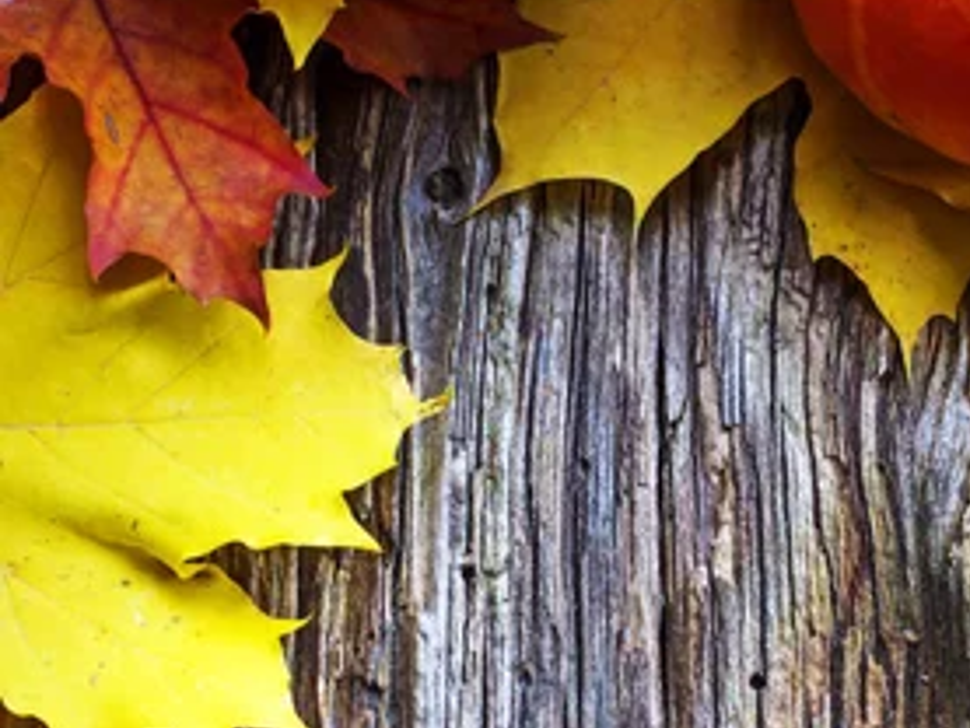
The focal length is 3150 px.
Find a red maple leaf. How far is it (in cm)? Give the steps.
Location: (425, 19)
Edge pixels: (337, 15), (548, 33)
Span in pixels = √((548 - 337)² + (33 - 15)²) = 212 px
Actual span ≈ 5.6 cm
Depth = focal length · actual span / span in pixels = 3150 · 5.6 / 212 = 83.2 cm
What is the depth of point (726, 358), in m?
0.853
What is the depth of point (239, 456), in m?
0.814
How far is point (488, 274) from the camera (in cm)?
85.4
